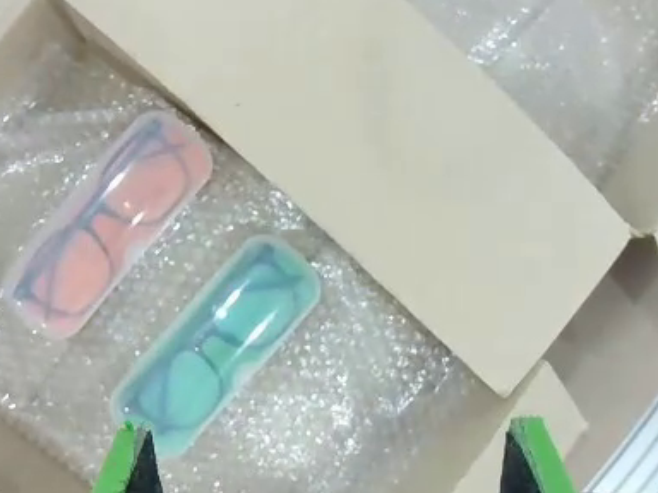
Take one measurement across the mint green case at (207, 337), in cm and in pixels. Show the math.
True span ≈ 6.2 cm
Edges: (180, 313), (250, 376)
Span in pixels = √((250 - 180)² + (376 - 313)²) = 94 px
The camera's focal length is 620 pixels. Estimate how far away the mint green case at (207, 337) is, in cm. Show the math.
Distance from the camera = focal length · true span / span in pixels = 620 · 6.2 / 94 = 40.9 cm
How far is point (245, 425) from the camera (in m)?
0.416
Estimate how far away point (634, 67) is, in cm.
43.3
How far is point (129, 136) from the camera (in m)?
0.403
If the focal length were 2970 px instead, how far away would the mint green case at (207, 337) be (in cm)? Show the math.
Distance from the camera = focal length · true span / span in pixels = 2970 · 6.2 / 94 = 195.9 cm
